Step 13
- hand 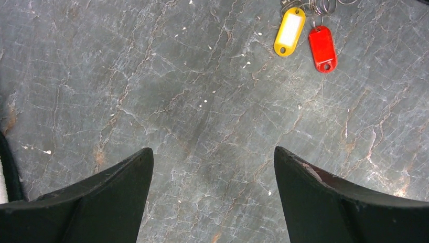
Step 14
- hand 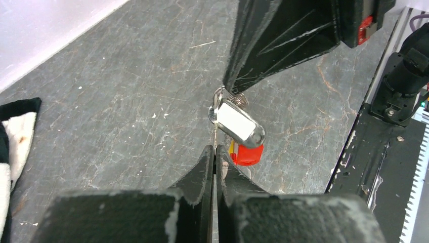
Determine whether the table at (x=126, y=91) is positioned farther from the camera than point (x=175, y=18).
no
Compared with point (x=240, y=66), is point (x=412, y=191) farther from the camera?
yes
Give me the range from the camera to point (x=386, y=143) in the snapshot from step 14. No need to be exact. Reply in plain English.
The depth is 404 millimetres.
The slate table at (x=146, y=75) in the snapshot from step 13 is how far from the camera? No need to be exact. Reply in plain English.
Looks like 239 millimetres.
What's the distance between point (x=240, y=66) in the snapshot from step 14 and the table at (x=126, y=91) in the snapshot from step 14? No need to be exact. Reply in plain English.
It comes to 413 millimetres.
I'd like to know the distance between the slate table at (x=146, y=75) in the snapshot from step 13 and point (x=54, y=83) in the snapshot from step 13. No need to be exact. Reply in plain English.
It comes to 98 millimetres.
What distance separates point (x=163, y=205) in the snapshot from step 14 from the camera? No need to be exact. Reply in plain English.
Depth: 32 millimetres.
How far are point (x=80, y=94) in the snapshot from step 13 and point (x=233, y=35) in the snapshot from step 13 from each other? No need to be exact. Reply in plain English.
Looks like 174 millimetres.
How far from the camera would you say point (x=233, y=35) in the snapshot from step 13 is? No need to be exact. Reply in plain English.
Its depth is about 234 millimetres.
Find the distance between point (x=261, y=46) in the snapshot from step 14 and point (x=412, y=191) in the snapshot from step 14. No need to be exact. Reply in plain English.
I'd say 406 millimetres.
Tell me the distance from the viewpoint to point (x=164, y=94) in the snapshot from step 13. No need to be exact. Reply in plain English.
It's about 243 millimetres away.
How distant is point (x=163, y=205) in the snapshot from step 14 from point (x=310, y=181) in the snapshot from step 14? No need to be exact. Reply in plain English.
It's about 396 millimetres.
